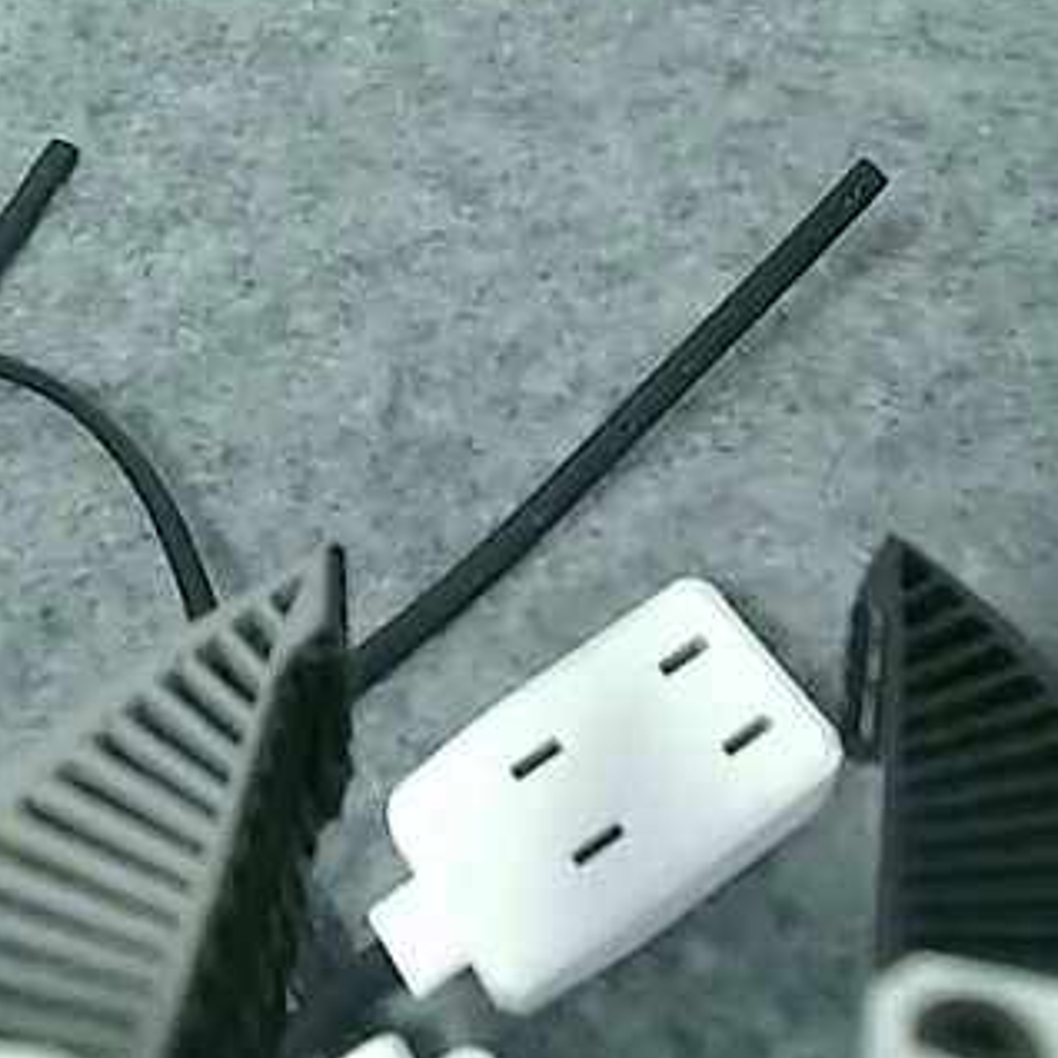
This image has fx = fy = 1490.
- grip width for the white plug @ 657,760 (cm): 3.1
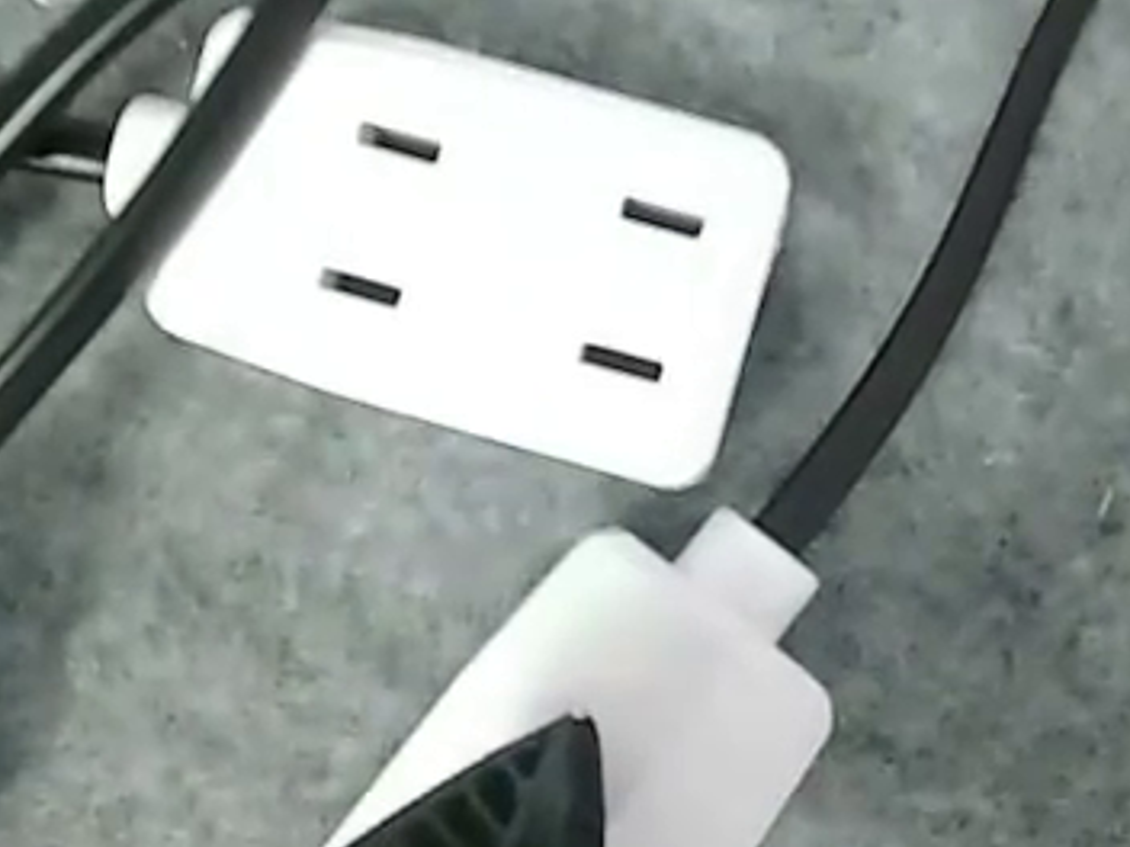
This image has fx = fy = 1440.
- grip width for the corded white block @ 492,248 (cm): 2.9
